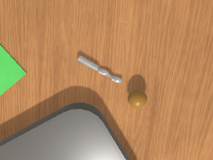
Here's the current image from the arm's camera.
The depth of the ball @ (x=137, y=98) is 37 centimetres.
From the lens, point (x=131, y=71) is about 39 centimetres away.
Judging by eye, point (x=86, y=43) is 38 centimetres from the camera.
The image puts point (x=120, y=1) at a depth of 37 centimetres.
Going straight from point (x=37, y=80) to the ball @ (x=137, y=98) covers 15 centimetres.
